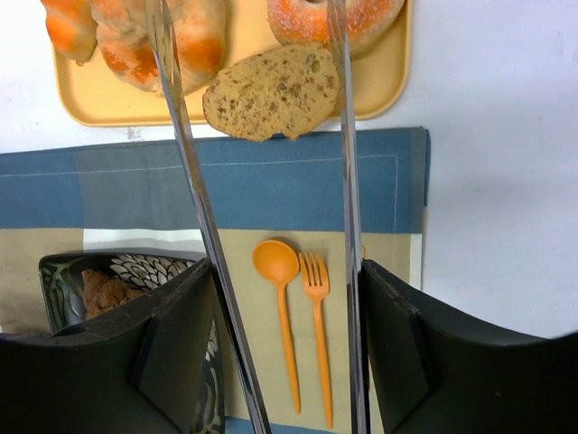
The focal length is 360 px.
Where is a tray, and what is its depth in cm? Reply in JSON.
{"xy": [91, 103], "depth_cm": 32.8}
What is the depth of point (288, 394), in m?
0.34
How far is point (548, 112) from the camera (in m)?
0.24
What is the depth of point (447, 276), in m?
0.28
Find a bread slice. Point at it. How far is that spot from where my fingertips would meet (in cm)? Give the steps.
Where the fingertips would meet: pixel (285, 265), depth ~ 14.9 cm
Bread slice: pixel (275, 90), depth ~ 25.0 cm
Ahead = object depth - fingertip depth = 25.0 - 14.9 = 10.1 cm
Right of the fingertips ~ -0.7 cm
Down from the fingertips ~ -10.8 cm
Distance = sqrt(ahead**2 + right**2 + down**2) = sqrt(10.1**2 + (-0.7)**2 + (-10.8)**2) = 14.8 cm
